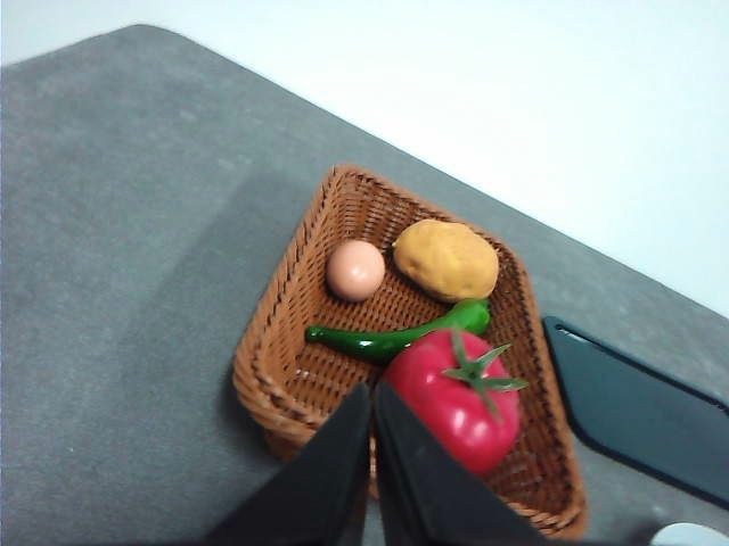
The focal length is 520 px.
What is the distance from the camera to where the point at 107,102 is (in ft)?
1.547

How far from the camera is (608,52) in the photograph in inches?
27.07

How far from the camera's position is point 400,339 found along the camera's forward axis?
1.139 feet

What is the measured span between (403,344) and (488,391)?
0.276 feet

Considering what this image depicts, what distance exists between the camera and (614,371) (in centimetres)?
53.6

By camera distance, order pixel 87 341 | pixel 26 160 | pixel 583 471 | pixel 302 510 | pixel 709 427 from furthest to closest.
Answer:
pixel 709 427
pixel 583 471
pixel 26 160
pixel 87 341
pixel 302 510

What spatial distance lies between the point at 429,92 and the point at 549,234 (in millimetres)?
275

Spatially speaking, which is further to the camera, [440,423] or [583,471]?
[583,471]

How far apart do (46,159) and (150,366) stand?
7.69 inches

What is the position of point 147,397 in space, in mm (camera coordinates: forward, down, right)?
(270, 65, -117)

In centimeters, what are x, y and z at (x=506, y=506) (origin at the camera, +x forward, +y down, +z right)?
(7.4, 3.3, 1.9)

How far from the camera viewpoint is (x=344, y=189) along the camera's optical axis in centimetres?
44.1

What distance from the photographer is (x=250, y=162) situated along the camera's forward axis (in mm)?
514

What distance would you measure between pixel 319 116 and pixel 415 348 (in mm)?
488

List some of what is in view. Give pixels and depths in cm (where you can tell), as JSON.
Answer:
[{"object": "round red tomato", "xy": [455, 400], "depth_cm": 26.8}, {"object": "green pepper", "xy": [393, 334], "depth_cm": 34.8}, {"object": "brown woven wicker basket", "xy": [286, 377]}]

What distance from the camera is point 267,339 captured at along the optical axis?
0.252 m

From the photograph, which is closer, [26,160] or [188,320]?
[188,320]

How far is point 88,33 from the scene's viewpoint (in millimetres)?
636
